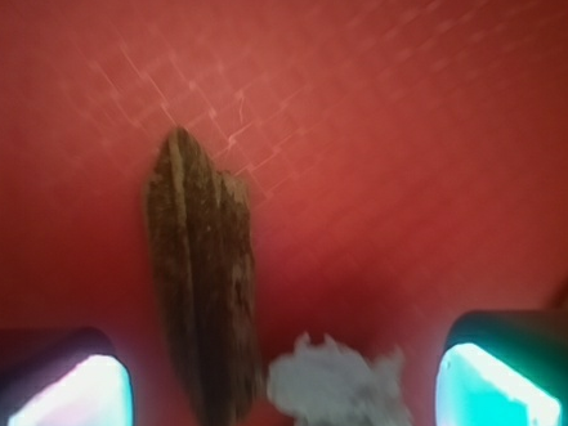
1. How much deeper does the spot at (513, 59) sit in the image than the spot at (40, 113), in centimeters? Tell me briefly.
3.0 centimeters farther.
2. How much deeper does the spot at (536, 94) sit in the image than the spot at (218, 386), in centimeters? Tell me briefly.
3.4 centimeters farther.
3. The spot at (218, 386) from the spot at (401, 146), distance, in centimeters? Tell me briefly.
7.9 centimeters or so.
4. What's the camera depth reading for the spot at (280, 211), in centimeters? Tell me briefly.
About 11.3 centimeters from the camera.
